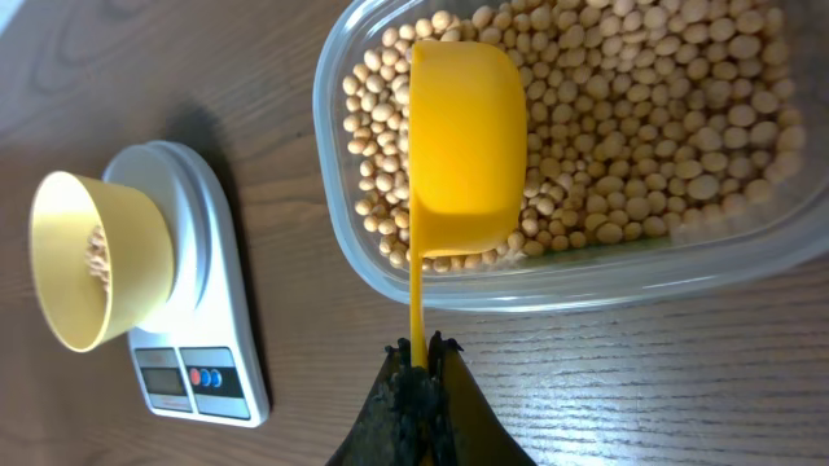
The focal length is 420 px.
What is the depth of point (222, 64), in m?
0.31
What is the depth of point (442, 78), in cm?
10.5
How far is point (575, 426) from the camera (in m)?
0.19
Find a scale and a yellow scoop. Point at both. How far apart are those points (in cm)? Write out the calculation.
Scale: pixel (191, 342), depth ≈ 31.3 cm
Yellow scoop: pixel (468, 111), depth ≈ 10.4 cm
Offset in the image plane ≈ 21.1 cm
Depth offset = 31.3 - 10.4 = 20.9 cm
Total distance = √(offset in the image plane² + depth offset²) = √(21.1² + 20.9²) = 29.7 cm
